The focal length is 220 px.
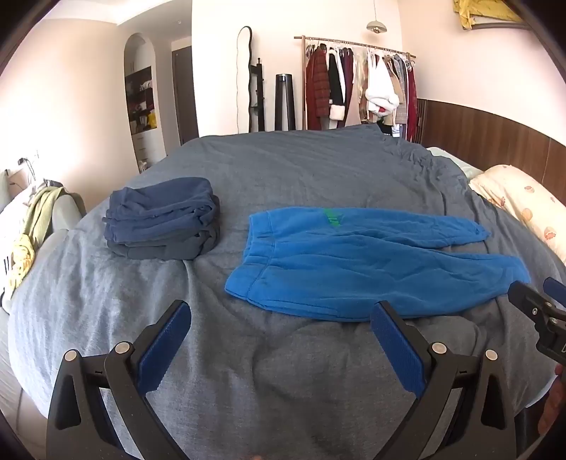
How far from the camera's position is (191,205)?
1.239 ft

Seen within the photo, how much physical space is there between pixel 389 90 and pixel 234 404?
6.233 feet

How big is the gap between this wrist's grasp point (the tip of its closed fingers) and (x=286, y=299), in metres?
0.159

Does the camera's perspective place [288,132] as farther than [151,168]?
Yes

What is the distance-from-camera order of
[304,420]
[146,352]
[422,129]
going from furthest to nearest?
[422,129] > [304,420] > [146,352]

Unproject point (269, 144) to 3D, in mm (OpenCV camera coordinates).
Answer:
(-58, -534, 1130)

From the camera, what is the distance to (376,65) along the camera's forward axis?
3.805ft

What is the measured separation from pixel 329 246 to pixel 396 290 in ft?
0.454

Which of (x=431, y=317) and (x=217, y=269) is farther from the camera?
(x=217, y=269)

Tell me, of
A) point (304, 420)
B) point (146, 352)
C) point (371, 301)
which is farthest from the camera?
point (371, 301)

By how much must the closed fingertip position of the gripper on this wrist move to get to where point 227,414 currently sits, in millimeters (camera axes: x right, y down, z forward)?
(-47, 123, 14)

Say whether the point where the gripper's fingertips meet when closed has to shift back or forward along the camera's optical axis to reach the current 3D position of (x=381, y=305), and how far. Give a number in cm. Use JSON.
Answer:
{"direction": "back", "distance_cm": 3.3}

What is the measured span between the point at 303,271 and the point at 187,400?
24.6 cm

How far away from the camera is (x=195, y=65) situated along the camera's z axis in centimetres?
154.8

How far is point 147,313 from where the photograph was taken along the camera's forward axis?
0.261 m

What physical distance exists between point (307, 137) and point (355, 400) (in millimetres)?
1411

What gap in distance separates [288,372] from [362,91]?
183.6cm

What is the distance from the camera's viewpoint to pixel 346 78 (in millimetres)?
1281

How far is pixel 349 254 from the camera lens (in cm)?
35.3

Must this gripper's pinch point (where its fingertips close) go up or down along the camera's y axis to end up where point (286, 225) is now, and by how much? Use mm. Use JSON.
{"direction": "up", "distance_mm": 66}

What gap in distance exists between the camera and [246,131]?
6.218ft

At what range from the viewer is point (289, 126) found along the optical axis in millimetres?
1816

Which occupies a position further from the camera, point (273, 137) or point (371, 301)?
point (273, 137)

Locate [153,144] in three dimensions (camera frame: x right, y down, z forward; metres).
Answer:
(-2.160, -1.635, 2.998)

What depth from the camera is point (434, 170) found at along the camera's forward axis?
2.540 feet

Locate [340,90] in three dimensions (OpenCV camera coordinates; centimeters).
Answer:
(46.2, -114.4, 131.4)

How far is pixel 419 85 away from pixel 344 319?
2.084 metres
